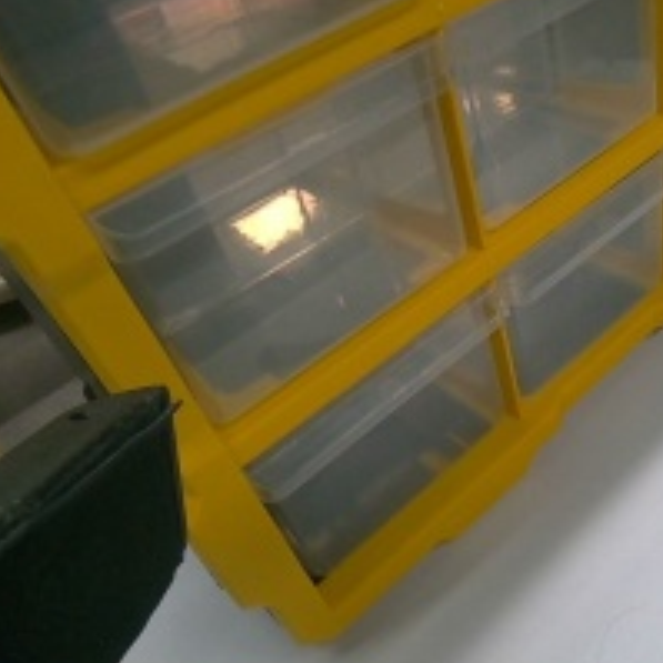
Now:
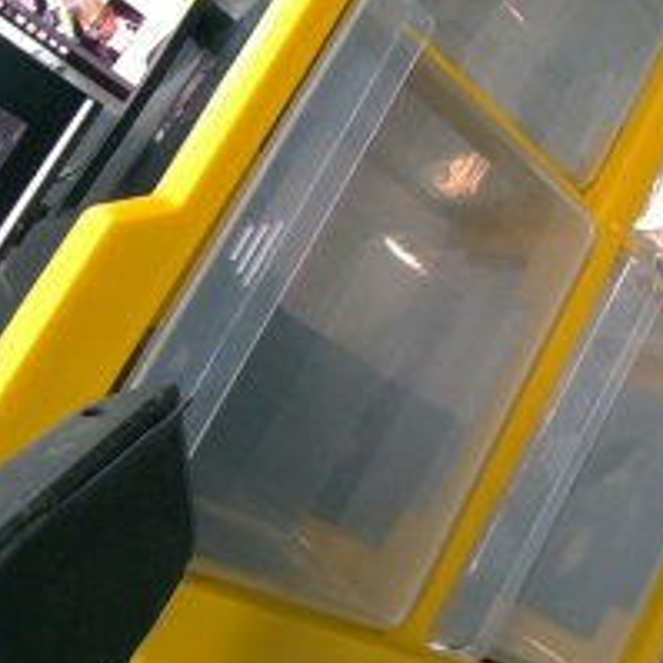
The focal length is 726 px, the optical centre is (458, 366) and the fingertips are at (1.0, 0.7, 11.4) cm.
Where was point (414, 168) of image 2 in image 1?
out of view
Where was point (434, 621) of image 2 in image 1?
[112, 200]
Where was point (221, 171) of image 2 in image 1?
out of view
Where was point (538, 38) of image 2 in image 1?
out of view
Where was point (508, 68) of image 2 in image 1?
out of view
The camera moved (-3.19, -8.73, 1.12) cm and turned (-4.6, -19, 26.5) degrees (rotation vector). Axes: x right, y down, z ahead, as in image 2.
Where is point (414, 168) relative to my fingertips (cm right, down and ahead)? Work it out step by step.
Match in image 1: out of view, so can't triangulate
Depth by eye: about 16.1 cm
Right of the camera = (x - centre x) * depth / focal length = (414 - 458) * 16.1 / 726 = -1.0 cm
Down from the camera = (y - centre y) * depth / focal length = (168 - 366) * 16.1 / 726 = -4.4 cm
Offset = (right, down, depth) - fingertips = (-1.0, -4.4, 16.1) - (1.0, 0.7, 11.4) = (-2.0, -5.1, 4.7) cm
Between the fingers? no
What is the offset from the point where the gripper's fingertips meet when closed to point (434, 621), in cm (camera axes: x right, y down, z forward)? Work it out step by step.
Match in image 1: (112, 200)
Lens distortion: small
With the camera's turn undone = (112, 200) rotated by (4.6, 19, -26.5) degrees = (320, 266)
Parallax in y = 266 - 621 = -355 px
Pixels from centre = 266 - 366 = -100 px
Depth = (focal length * move down - pixels from centre * move ahead) / parallax = (726 * (-8.73) - (-100) * 1.12) / (-355) = (-6337.98 - (-112)) / (-355) = -6225.98 / (-355) = 17.5 cm
Right of the camera = (x - centre x) * depth / focal length = (434 - 458) * 17.5 / 726 = -0.6 cm
Down from the camera = (y - centre y) * depth / focal length = (621 - 366) * 17.5 / 726 = 6.1 cm
Offset = (right, down, depth) - fingertips = (-0.6, 6.1, 17.5) - (1.0, 0.7, 11.4) = (-1.6, 5.4, 6.1) cm
Between the fingers? no
